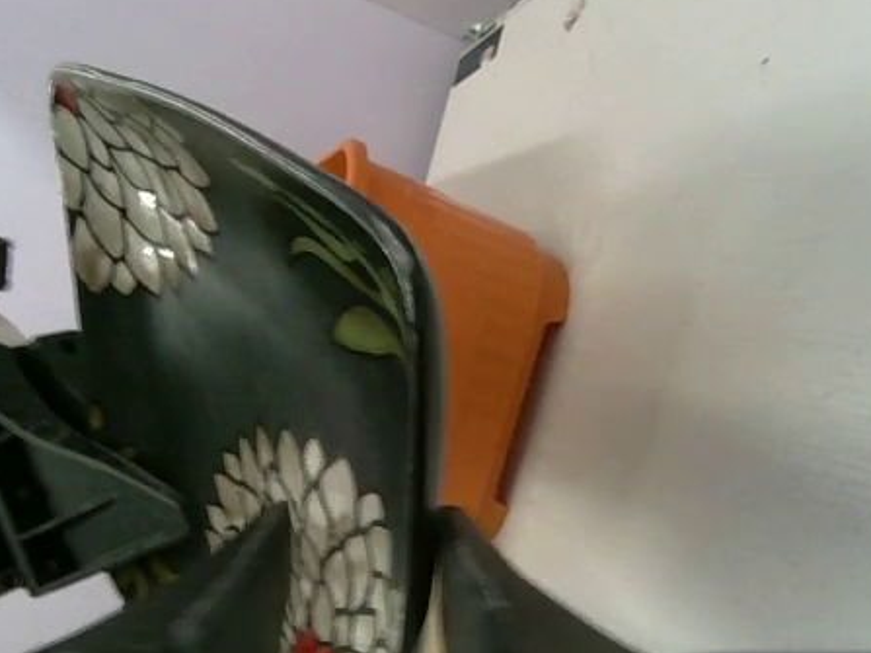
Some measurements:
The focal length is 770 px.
Is it a move to the right to line the TCP up with the black floral plate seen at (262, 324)? Write 1 for yes and 0 for no. 0
How far forward, along the gripper's axis, is the black floral plate from the tips of the jaws? (Unit: millimeters) Roughly is fine. Tell me briefly. Looks like 62 millimetres.
